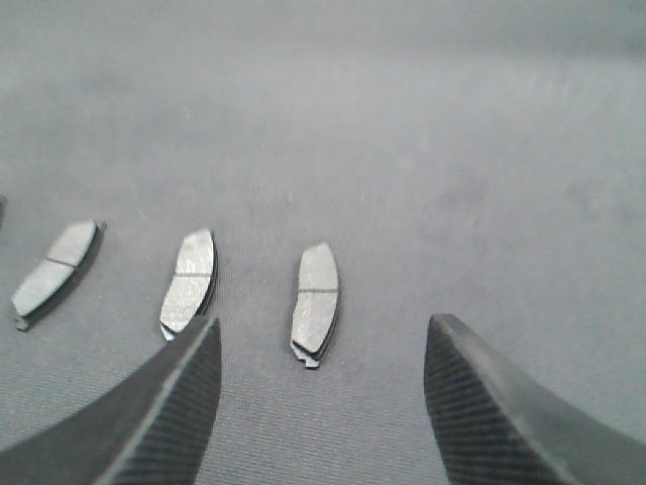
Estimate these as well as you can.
Depth to the spot at pixel <158, 320>, please. Answer in mm. Reply in plain English.
I'd estimate 413 millimeters.
Checking: how far is the spot at pixel <350, 293> from my camera right now in mm? Reply in plain English.
Close to 418 millimeters.
Compute the depth of the spot at pixel <489, 294> in camera coordinates. Answer in mm. Reply in plain English.
412 millimeters from the camera.
Tell me the distance between the camera and the spot at pixel <102, 336>. Answer in mm. Reply in plain English.
It's roughly 406 millimeters from the lens.
Checking: how far is the spot at pixel <22, 183> from my camera right now in mm? Reply in plain English.
517 millimeters.
What distance is the spot at pixel <423, 299> from the camera at in mm? Reply in plain English.
Roughly 412 millimeters.
how far is the spot at pixel <350, 293> from the spot at pixel <102, 336> in real life
Answer in mm. Reply in plain English.
Approximately 204 millimeters.
From the camera, how far is the spot at pixel <251, 171> in mm? Reply in plain English.
Looks like 513 millimeters.
